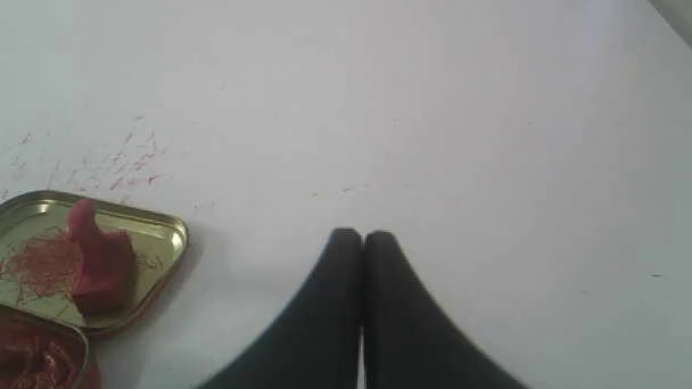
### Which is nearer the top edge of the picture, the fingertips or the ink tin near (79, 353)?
the fingertips

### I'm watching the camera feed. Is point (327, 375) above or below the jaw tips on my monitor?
below

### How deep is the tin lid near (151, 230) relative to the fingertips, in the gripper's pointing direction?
20.2cm

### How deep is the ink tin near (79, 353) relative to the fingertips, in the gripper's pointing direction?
11.8cm

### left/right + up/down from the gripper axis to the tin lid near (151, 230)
12.9cm to the left, 11.2cm down

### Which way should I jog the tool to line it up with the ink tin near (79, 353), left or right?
left

